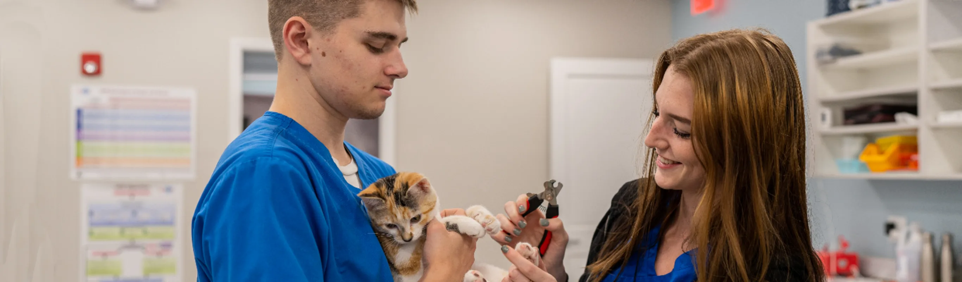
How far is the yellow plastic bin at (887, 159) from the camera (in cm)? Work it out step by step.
Edge pixels: (860, 154), (916, 153)
Actual span ~ 24.6 cm
Apparent span = sqrt((916 - 860)**2 + (154 - 153)**2) = 56 px
Focal length ~ 650 px
Distance = focal length * actual span / apparent span = 650 * 24.6 / 56 = 285.5 cm
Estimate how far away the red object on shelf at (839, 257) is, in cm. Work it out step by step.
Edge pixels: (818, 256), (858, 256)
Actual span ~ 20.0 cm
Apparent span = 858 - 818 = 40 px
Distance = focal length * actual span / apparent span = 650 * 20.0 / 40 = 325.0 cm
